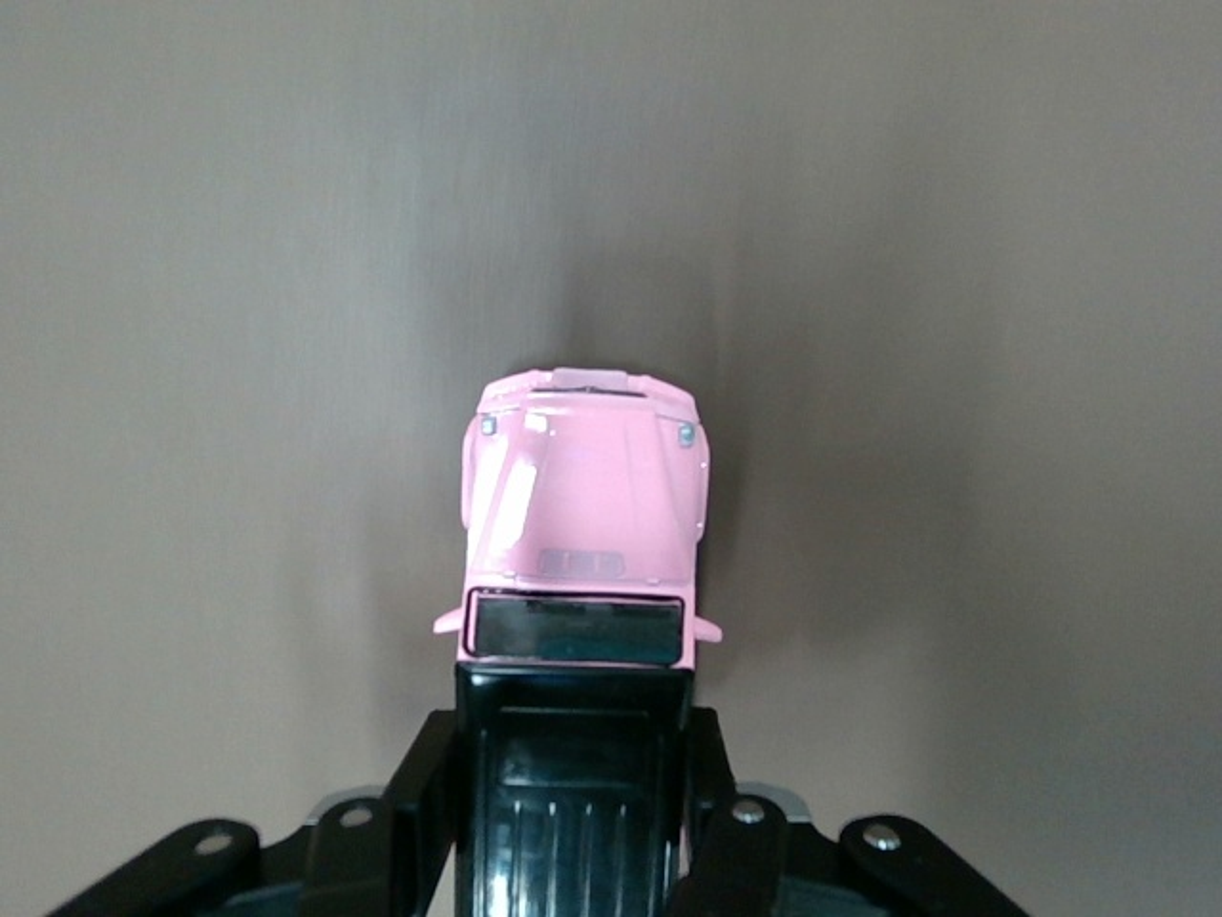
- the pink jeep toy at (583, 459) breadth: 4.5cm
